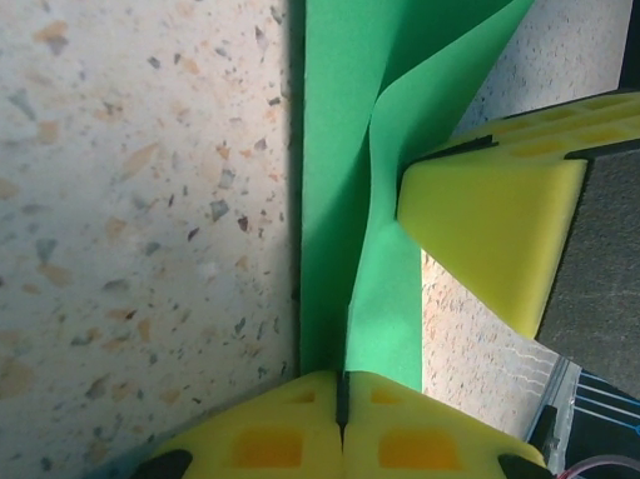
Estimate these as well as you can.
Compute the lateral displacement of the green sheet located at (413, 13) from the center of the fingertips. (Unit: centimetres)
1.4cm right
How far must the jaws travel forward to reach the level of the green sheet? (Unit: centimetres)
Approximately 4.0cm
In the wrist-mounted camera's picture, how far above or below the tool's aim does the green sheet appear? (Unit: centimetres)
6.5cm up
